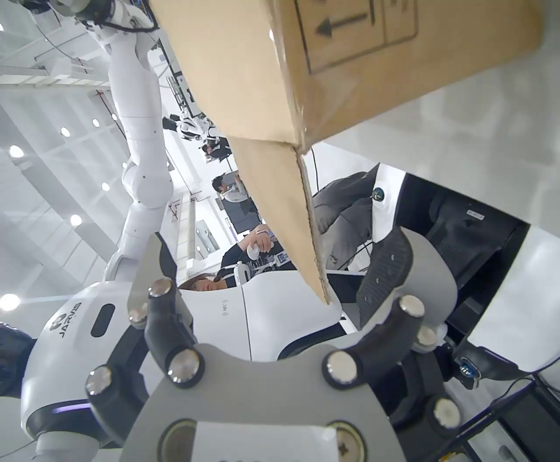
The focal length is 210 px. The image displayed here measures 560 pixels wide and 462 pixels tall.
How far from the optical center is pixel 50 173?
12.559 ft

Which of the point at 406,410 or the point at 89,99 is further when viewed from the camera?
the point at 89,99

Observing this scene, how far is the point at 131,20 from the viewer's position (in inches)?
12.24

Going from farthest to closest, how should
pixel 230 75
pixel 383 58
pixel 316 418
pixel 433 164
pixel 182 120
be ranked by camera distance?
pixel 182 120 → pixel 433 164 → pixel 230 75 → pixel 383 58 → pixel 316 418

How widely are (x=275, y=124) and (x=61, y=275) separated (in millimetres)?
5310

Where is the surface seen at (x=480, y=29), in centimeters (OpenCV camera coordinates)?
(9.0, -8.4, 7.6)

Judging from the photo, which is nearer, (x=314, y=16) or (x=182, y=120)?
(x=314, y=16)

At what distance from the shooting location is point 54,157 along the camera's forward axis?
3965mm

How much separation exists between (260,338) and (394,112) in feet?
1.32

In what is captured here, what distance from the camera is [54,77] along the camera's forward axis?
397.7cm

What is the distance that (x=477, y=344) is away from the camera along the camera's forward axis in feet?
1.49

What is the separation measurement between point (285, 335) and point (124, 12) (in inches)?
24.04

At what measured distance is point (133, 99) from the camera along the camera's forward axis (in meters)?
0.38

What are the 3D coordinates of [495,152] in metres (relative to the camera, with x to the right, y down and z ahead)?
(0.175, -0.056, 0.149)

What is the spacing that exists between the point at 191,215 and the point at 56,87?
14.707 feet

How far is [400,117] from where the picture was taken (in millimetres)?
221

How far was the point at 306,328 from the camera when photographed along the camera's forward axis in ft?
1.29

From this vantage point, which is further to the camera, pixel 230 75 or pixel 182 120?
pixel 182 120

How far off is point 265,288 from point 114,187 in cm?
660.2

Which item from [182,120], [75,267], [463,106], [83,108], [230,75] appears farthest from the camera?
[83,108]

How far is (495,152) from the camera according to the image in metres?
0.15

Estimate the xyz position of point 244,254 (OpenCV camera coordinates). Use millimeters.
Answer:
(-153, 163, 1093)

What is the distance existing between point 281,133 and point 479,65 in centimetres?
10.3
